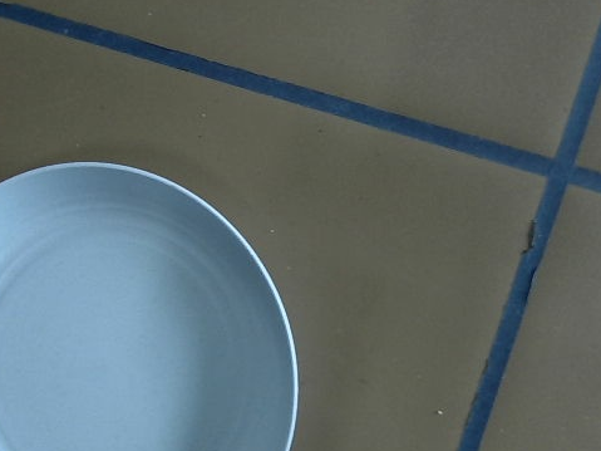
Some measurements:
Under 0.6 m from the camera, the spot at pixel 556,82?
yes
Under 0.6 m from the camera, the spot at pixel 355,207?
yes
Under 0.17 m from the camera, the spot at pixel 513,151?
no
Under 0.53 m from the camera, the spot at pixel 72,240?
yes
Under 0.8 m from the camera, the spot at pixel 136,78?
yes
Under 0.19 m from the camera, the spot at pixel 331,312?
no
